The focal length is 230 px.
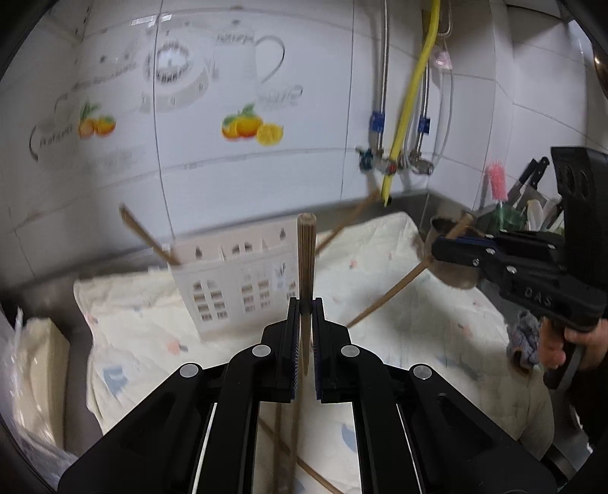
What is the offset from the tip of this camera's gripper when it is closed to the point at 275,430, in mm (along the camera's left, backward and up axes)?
(35, -74, -177)

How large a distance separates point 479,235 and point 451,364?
0.357 metres

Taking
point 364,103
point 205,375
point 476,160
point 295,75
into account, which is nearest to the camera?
point 205,375

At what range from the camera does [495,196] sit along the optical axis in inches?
17.42

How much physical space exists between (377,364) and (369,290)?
363 millimetres

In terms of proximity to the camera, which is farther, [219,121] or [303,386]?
[219,121]

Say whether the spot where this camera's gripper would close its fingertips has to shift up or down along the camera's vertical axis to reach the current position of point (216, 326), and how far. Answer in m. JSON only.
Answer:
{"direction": "down", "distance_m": 0.077}

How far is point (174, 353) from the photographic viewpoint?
275 mm

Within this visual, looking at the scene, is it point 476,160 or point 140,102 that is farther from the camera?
point 476,160

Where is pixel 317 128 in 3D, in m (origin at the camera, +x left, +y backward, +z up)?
(-0.020, -0.370, 0.203)

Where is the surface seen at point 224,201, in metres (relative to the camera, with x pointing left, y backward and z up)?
(0.132, -0.358, 0.071)

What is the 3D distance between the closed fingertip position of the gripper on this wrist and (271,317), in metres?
0.217

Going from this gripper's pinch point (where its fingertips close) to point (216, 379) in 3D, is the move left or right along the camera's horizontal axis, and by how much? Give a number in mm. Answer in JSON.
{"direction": "left", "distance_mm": 30}

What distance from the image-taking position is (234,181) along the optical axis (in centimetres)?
34.9

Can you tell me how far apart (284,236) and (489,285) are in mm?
490

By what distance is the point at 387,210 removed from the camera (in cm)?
53.2

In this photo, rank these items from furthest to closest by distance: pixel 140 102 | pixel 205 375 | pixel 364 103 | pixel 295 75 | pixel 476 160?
1. pixel 476 160
2. pixel 364 103
3. pixel 295 75
4. pixel 140 102
5. pixel 205 375

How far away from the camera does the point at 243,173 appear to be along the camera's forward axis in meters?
0.350

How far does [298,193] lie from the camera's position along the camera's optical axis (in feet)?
1.379

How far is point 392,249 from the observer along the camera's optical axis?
1.733 feet

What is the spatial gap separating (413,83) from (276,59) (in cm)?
26.4

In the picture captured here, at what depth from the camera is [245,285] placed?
0.276m

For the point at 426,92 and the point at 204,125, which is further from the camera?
the point at 426,92

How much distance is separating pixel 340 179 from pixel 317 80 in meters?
0.202

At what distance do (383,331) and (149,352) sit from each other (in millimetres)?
362

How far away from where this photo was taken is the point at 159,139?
10.06 inches

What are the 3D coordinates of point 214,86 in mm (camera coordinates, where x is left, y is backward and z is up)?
(130, -255, 224)
